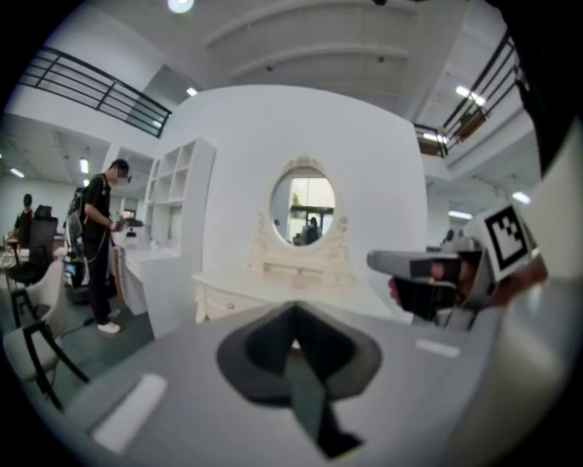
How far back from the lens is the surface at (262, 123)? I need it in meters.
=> I'd say 1.074 meters.
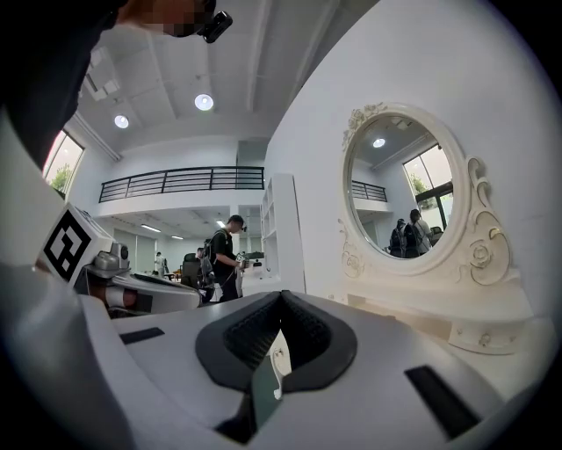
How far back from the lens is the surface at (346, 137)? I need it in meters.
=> I'd say 0.545 meters.
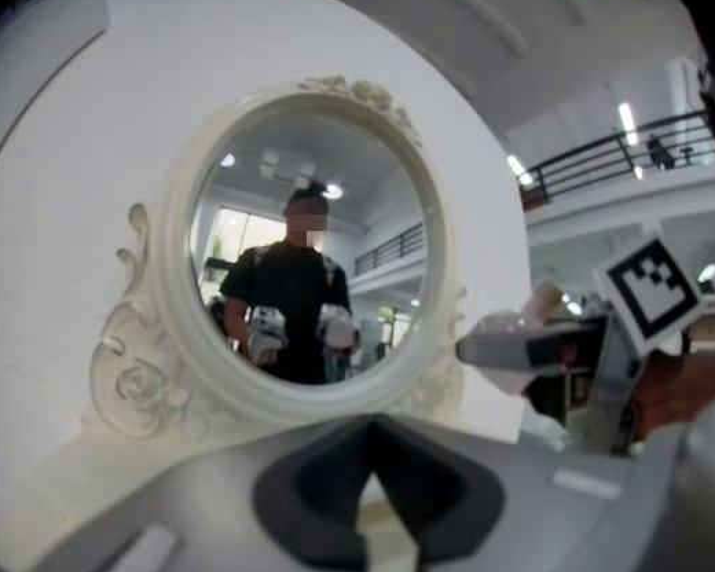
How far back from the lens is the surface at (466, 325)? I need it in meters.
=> I'd say 0.448 meters.
